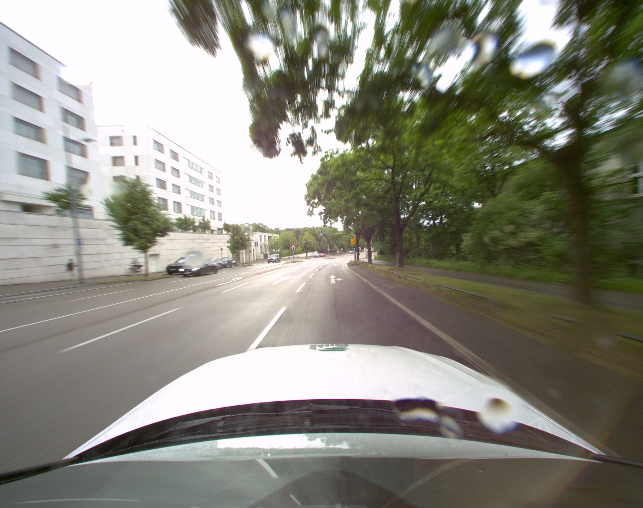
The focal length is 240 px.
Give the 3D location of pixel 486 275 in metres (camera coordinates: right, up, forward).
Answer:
(8.67, -1.21, 12.98)

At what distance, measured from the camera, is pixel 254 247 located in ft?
231

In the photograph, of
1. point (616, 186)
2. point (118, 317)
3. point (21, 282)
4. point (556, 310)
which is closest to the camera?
point (556, 310)

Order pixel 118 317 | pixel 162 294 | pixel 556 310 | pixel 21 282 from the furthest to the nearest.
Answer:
pixel 21 282
pixel 162 294
pixel 118 317
pixel 556 310

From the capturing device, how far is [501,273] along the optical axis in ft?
40.7

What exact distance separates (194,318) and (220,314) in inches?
24.3

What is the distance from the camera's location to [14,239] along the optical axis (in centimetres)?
1661

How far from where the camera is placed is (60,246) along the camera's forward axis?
19412mm

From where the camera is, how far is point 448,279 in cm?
1080

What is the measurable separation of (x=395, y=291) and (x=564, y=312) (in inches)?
203

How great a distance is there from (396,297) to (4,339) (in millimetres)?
9447

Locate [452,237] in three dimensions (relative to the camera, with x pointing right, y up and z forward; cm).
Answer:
(1412, 171, 2687)

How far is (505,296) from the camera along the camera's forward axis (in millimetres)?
6029

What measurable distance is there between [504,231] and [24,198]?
119 feet

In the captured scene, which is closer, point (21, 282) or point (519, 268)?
point (519, 268)

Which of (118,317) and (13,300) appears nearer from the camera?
(118,317)

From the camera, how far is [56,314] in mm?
7430

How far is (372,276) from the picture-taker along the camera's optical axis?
15828 millimetres

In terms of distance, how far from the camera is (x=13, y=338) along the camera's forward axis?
4.99m

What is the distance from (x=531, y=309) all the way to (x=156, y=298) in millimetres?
11934

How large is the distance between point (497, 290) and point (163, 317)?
31.3ft

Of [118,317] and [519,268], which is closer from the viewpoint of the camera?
[118,317]

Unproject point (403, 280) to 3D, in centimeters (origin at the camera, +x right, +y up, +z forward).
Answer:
(383, -138, 1186)
